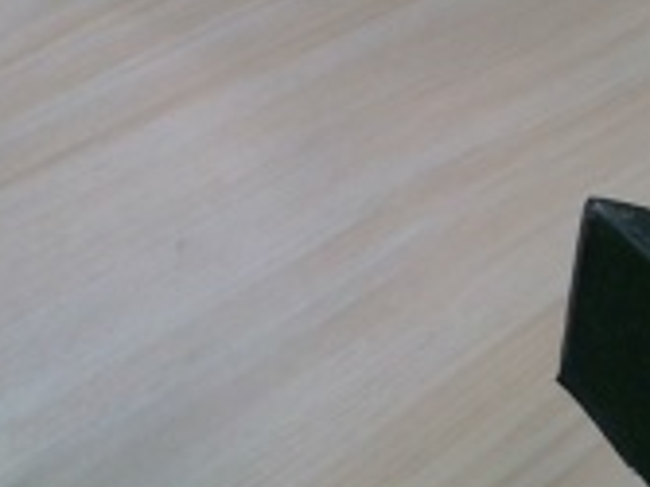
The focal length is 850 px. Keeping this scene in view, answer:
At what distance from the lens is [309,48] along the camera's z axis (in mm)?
208

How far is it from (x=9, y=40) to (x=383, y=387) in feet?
0.367

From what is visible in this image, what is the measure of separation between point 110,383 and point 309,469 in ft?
0.134

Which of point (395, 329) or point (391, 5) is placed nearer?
point (395, 329)

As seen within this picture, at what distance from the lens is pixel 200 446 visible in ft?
0.518

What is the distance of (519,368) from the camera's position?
0.614 feet

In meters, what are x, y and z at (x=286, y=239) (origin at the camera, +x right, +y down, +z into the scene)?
(-0.009, -0.001, 0.183)

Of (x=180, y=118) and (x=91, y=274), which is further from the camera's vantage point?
(x=180, y=118)

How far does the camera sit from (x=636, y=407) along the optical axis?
94 millimetres

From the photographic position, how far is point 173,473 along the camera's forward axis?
0.154 metres

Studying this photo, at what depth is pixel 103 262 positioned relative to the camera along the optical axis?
16.7cm

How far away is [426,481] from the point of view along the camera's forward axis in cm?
17.0

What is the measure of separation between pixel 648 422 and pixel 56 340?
0.348 feet

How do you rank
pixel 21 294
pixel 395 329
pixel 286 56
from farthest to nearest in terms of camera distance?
pixel 286 56
pixel 395 329
pixel 21 294

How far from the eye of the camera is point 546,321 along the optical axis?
0.639 feet

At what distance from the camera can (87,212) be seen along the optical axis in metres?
0.171

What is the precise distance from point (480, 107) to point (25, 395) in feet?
0.427

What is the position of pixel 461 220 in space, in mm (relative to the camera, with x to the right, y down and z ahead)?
(30, -6, 200)

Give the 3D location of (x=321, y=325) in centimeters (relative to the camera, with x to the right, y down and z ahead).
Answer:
(-0.2, 1.7, 17.7)

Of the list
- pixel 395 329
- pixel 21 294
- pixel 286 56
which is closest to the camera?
pixel 21 294

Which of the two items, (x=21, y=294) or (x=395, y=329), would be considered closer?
(x=21, y=294)

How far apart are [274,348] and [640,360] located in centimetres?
9.0

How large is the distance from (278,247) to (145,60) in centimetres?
5.5
